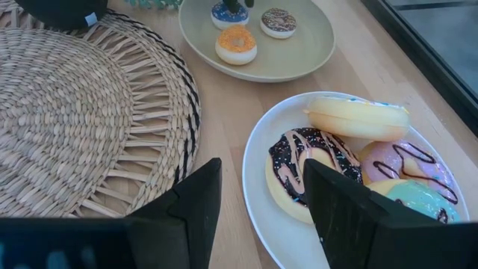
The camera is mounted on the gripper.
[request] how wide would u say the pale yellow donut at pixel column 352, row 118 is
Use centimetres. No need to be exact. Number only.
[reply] 3
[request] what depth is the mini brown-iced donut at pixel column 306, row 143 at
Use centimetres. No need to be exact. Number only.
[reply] 21
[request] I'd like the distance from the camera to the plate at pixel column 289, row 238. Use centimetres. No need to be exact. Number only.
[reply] 19
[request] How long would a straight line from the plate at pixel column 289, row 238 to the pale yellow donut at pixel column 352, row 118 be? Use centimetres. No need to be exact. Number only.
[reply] 11
